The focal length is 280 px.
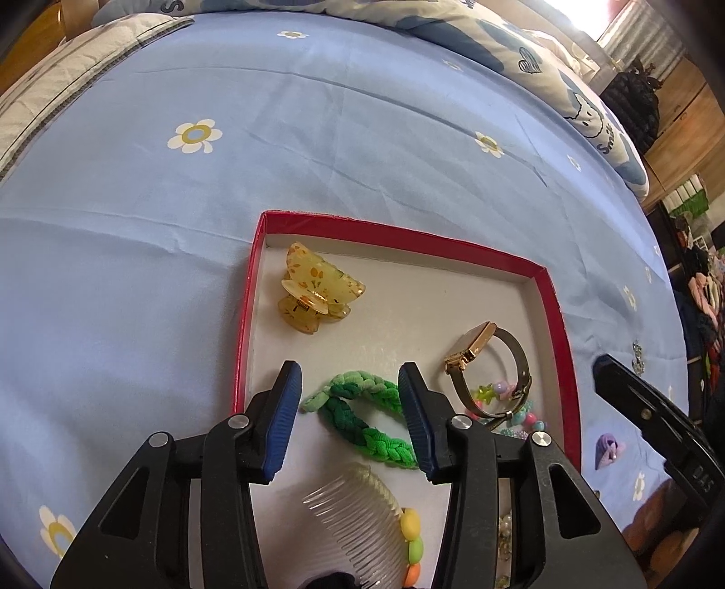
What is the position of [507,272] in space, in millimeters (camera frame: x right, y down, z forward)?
(122, -21, 191)

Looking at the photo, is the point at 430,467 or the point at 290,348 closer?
the point at 430,467

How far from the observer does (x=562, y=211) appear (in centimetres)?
27.6

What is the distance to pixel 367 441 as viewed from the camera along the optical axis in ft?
0.390

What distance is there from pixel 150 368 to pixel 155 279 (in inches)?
1.95

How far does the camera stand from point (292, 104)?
8.38 inches

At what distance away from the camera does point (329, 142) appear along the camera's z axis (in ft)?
0.667

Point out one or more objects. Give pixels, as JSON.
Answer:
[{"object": "green braided hair tie", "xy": [362, 416]}, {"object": "purple charm", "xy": [607, 448]}]

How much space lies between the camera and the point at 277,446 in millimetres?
76

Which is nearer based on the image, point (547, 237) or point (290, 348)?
point (290, 348)

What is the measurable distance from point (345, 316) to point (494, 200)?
0.647 ft

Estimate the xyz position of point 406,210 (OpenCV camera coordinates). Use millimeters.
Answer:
(42, -65, 197)

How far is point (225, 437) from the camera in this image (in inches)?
2.69

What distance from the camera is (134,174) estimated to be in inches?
5.77

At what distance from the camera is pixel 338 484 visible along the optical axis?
0.112 m

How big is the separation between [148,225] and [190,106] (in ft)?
0.479

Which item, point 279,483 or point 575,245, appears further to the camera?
point 575,245

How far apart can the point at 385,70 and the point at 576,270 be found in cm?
35.6
